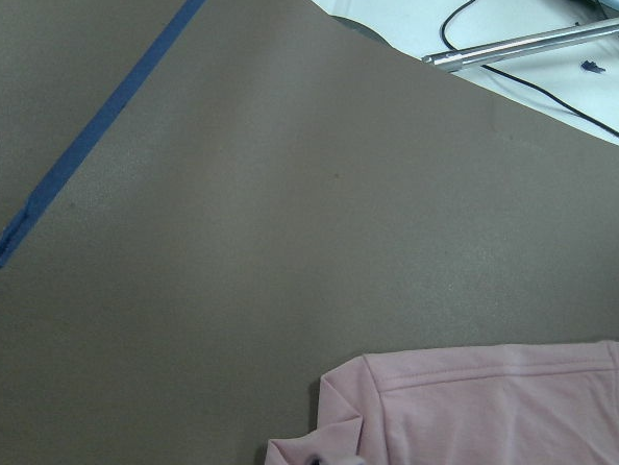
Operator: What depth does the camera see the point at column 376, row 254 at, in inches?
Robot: That's 9.5 inches.
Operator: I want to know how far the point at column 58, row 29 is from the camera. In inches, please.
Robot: Depth: 10.2 inches.
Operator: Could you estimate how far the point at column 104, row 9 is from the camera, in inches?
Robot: It's 10.8 inches away.
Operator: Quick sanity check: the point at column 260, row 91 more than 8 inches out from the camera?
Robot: yep
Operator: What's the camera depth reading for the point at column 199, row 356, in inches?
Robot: The camera is 7.8 inches from the point at column 199, row 356.
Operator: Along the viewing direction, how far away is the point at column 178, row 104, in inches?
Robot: I'd say 10.1 inches.
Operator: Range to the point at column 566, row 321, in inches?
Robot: 9.8 inches from the camera.
